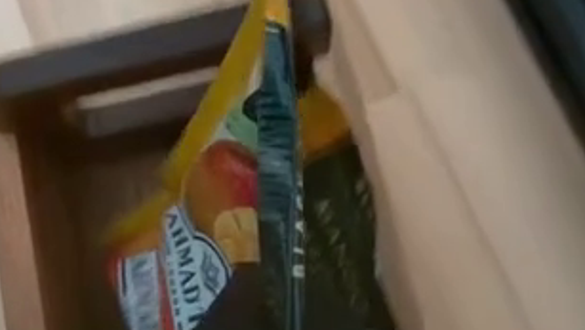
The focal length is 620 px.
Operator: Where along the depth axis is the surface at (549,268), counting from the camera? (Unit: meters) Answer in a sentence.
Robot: It's 0.170 m away.
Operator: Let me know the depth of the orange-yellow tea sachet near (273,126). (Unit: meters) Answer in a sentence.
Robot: I'd say 0.099 m.
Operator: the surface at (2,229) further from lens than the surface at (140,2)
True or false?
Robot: false
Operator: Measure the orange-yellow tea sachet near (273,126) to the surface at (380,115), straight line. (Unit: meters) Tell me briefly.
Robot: Best guess: 0.084 m.
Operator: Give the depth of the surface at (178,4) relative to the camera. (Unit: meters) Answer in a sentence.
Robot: Its depth is about 0.183 m.
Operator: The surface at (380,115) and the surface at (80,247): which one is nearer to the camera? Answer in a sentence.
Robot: The surface at (80,247) is closer.
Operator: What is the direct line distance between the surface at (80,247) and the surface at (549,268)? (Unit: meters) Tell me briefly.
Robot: 0.121 m or so.
